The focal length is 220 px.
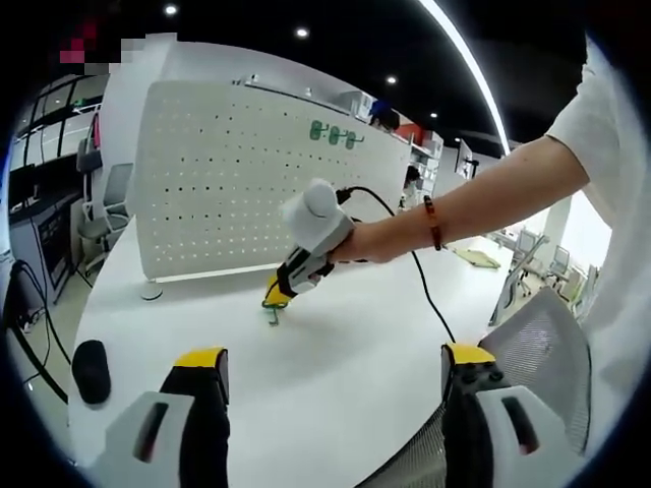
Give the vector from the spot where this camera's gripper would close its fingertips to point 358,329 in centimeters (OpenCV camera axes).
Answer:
(4.9, 8.5, 21.5)

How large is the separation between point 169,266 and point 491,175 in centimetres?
53.4

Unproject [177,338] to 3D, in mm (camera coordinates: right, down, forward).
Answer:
(-217, 126, 228)

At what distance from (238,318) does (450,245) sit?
1057 millimetres

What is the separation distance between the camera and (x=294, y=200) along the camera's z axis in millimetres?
241

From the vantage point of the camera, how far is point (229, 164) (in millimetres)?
332

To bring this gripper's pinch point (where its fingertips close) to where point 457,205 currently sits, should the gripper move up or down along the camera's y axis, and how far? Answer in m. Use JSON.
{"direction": "up", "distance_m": 0.101}

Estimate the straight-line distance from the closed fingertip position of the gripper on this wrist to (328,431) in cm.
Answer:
14.9

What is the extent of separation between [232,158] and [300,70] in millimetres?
3133

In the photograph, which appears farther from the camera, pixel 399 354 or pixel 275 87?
pixel 275 87

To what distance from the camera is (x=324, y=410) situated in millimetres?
193

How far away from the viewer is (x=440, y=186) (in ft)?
15.577

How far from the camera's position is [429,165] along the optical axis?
434.8cm

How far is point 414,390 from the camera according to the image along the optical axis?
0.747 ft

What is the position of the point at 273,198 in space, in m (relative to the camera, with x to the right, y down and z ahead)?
(-0.116, -0.101, 0.416)

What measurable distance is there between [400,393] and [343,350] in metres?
0.106

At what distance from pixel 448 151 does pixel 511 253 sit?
179.68 inches

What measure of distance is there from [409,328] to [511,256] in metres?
1.446

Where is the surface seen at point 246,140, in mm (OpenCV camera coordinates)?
(-152, -195, 332)

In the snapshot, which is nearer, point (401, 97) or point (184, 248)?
point (184, 248)

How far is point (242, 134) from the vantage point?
0.323m

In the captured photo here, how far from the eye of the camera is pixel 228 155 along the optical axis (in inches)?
12.73

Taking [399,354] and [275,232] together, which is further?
[275,232]

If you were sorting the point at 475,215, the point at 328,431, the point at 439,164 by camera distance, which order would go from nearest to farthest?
the point at 328,431 < the point at 475,215 < the point at 439,164

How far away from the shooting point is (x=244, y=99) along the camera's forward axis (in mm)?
291

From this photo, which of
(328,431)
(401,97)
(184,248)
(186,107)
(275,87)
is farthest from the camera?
(401,97)

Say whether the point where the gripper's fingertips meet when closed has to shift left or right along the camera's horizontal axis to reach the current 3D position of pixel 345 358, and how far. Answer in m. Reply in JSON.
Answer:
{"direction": "right", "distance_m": 0.023}
